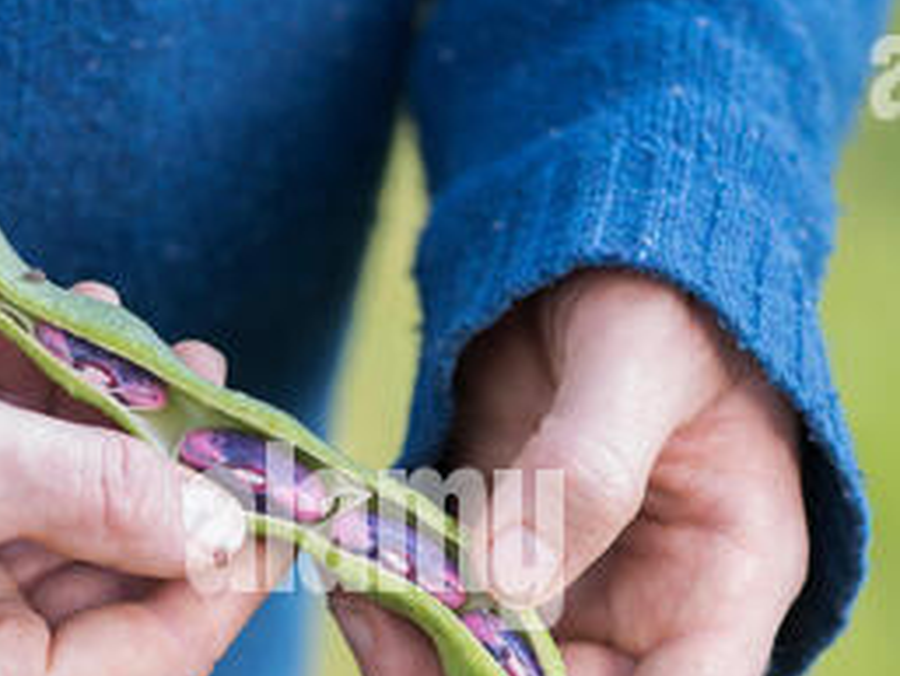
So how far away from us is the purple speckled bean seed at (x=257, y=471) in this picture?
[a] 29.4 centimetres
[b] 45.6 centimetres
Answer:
b
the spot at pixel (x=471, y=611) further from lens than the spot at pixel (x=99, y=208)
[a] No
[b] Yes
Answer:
a
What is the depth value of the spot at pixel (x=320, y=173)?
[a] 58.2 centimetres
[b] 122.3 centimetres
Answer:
a
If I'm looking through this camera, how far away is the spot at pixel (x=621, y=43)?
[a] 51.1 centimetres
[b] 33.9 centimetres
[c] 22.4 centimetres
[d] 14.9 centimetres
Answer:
a
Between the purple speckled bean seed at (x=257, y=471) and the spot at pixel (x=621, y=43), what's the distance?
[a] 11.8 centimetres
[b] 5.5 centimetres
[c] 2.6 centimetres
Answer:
a
